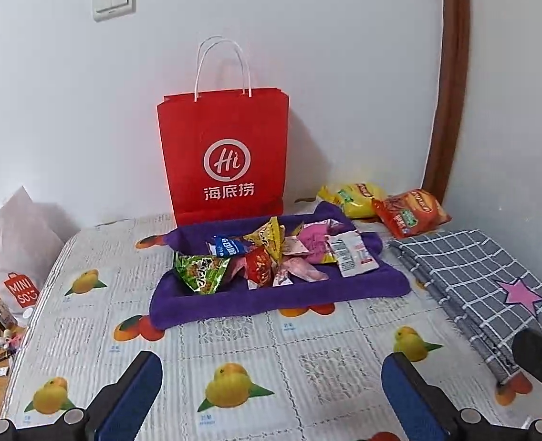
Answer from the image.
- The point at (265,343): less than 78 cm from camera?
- yep
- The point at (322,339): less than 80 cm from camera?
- yep
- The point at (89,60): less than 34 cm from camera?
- nope
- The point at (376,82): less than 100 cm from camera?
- yep
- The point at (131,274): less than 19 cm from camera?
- nope
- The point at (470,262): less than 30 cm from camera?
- nope
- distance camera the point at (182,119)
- 46.3 cm
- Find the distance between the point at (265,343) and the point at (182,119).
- 37.7 cm
